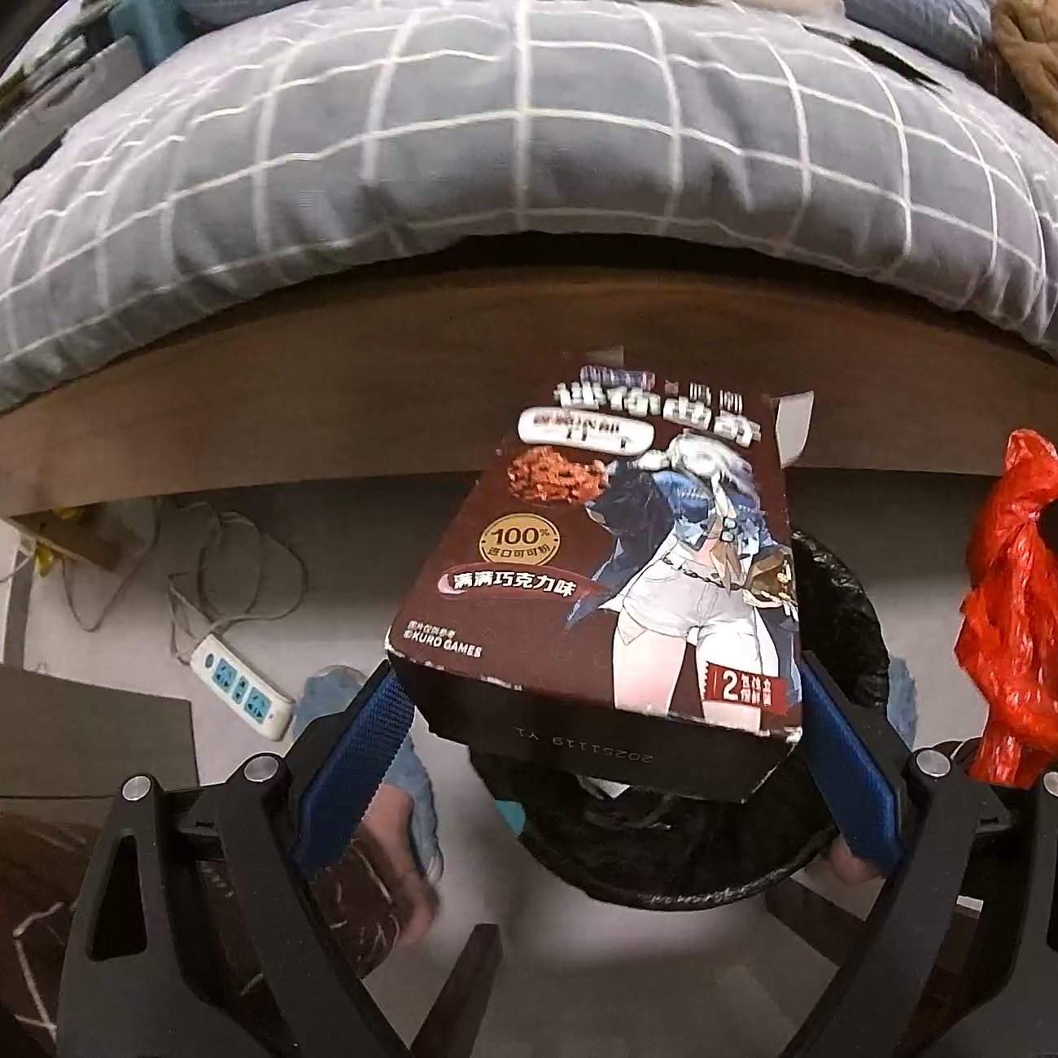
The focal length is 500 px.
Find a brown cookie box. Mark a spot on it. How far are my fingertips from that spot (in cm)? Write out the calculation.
Where the fingertips would meet: at (593, 665), depth ≈ 13.1 cm
Brown cookie box: at (601, 615), depth ≈ 10.6 cm
Ahead = object depth - fingertip depth = 10.6 - 13.1 = -2.5 cm
Right of the fingertips ≈ 0.2 cm
Down from the fingertips ≈ -1.8 cm
Straight-line distance = sqrt(ahead^2 + right^2 + down^2) = sqrt((-2.5)^2 + 0.2^2 + (-1.8)^2) = 3.1 cm
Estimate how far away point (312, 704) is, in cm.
47.0
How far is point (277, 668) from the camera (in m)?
0.521
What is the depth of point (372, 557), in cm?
57.7
